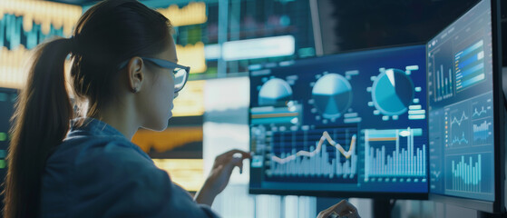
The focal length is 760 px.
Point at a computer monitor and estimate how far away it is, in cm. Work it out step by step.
Pixel: (342, 126)
Opposite edges: (251, 139), (425, 113)
Size in pixels = sqrt((425 - 251)^2 + (139 - 113)^2) = 176 px
True size: about 42.2 cm
Depth = focal length * true size / size in pixels = 760 * 42.2 / 176 = 182.2 cm
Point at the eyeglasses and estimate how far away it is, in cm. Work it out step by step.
Pixel: (169, 64)
Opposite edges: (122, 62), (188, 77)
Size in pixels = sqrt((188 - 122)^2 + (77 - 62)^2) = 68 px
True size: about 13.3 cm
Depth = focal length * true size / size in pixels = 760 * 13.3 / 68 = 148.6 cm
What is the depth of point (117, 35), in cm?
133.7
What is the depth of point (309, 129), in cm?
187.1
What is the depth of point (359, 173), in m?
1.79
